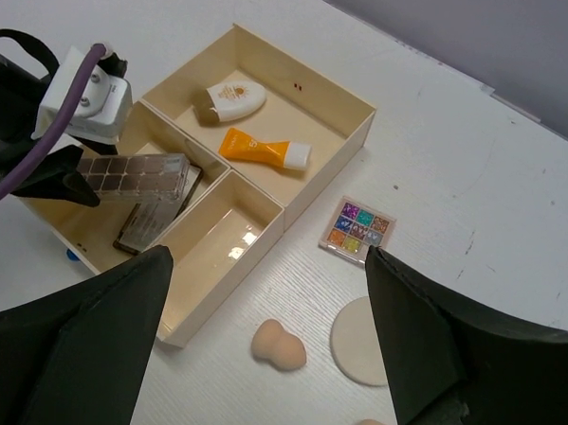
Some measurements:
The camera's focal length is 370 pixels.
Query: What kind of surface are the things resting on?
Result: They are on a plain white or light grey tabletop.
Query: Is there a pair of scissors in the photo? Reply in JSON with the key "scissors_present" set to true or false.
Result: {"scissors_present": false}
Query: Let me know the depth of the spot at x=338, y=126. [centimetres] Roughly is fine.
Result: Around 49 centimeters
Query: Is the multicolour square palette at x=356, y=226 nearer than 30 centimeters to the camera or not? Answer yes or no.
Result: No
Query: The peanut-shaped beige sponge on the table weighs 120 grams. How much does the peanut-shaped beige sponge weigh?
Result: 120 grams
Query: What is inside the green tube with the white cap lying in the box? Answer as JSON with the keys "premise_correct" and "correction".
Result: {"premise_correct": false, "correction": "The tube with the white cap is orange, not green, and its contents can't be seen."}
